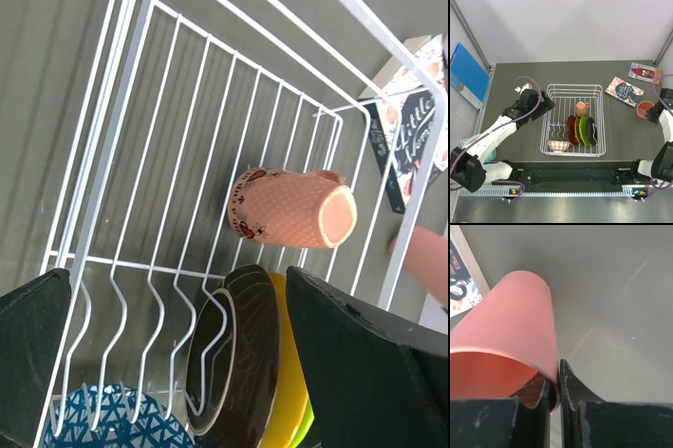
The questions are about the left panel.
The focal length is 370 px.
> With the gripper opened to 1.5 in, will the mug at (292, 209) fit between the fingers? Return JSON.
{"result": false}
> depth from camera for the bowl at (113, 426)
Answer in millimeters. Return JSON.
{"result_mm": 296}
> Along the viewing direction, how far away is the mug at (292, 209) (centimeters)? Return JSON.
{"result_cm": 27.8}
